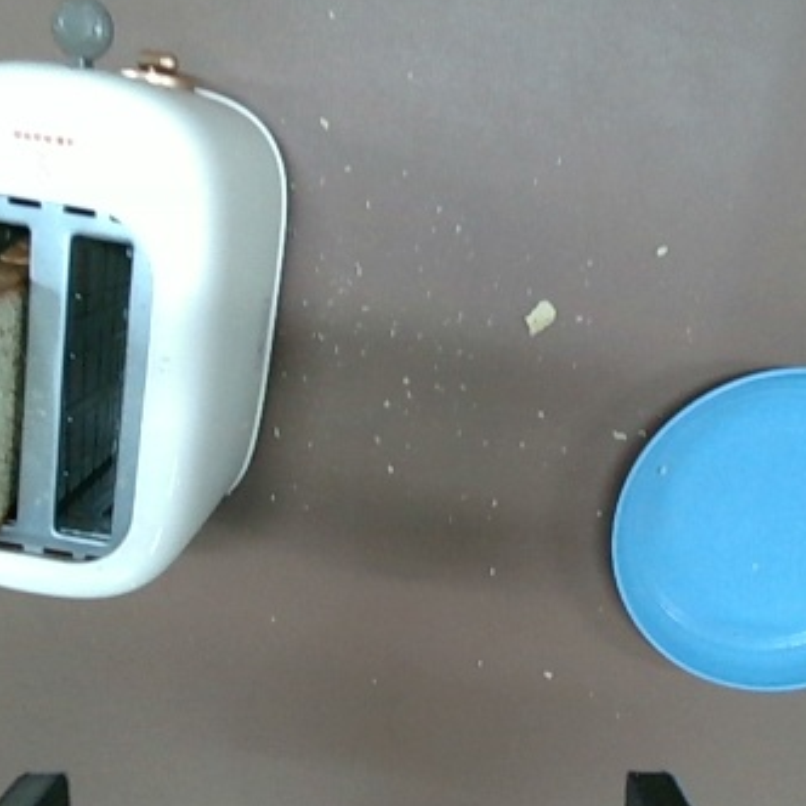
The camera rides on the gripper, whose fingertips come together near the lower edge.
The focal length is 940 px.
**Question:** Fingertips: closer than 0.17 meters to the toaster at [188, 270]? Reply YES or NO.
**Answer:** NO.

